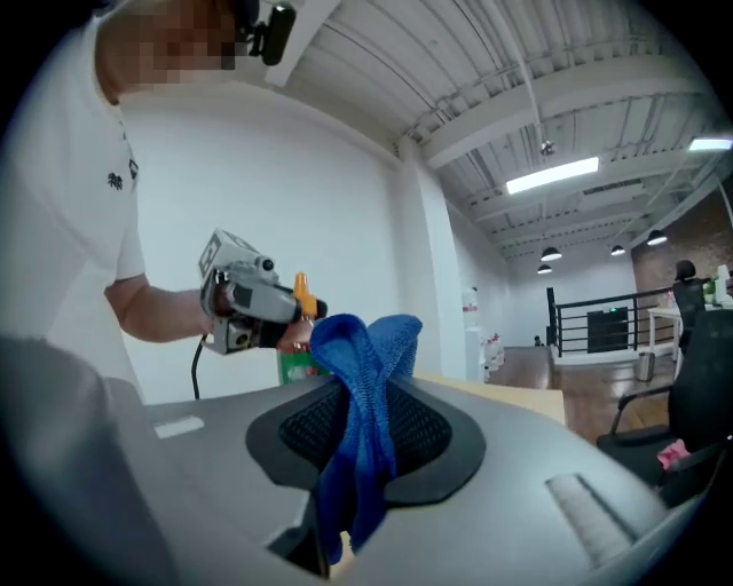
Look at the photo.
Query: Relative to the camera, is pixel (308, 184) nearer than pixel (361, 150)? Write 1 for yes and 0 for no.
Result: 1
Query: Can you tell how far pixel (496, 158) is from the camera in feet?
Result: 5
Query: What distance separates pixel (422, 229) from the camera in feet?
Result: 4
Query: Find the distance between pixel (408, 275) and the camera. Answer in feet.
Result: 5
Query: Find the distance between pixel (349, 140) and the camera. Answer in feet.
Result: 4
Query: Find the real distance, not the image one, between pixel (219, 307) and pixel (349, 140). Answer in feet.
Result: 6
